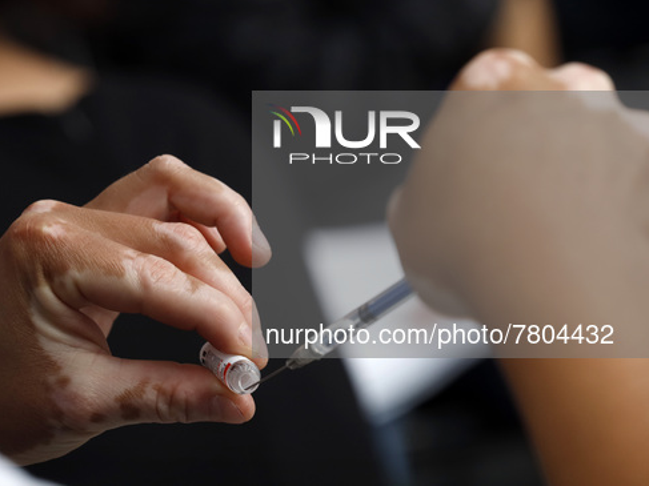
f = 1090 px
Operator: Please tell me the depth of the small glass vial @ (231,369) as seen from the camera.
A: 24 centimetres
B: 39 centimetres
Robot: B: 39 centimetres
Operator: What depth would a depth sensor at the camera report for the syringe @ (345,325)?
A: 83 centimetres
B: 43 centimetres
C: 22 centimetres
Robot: B: 43 centimetres
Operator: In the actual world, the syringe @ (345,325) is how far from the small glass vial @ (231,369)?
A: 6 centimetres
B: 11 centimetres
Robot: A: 6 centimetres
